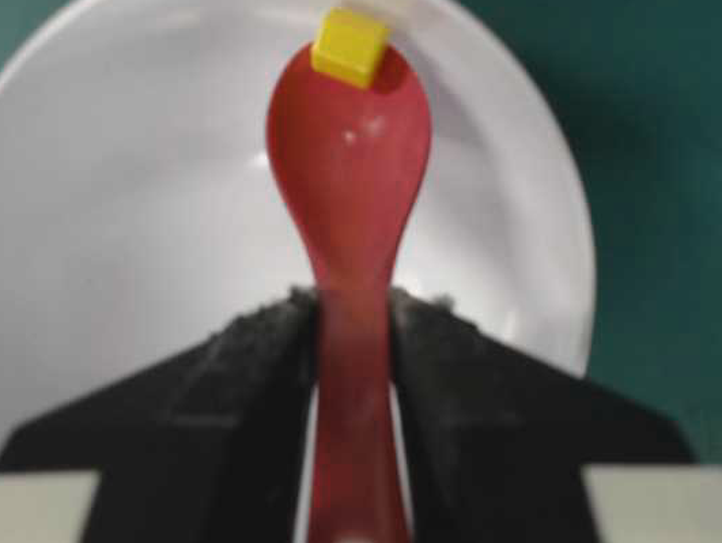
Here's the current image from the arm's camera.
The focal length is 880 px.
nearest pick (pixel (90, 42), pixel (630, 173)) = Pixel (90, 42).
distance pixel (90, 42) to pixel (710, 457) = 20.0cm.
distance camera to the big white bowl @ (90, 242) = 23.5cm.
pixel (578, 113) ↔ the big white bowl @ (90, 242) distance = 14.3cm.
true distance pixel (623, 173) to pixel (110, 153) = 14.3cm.
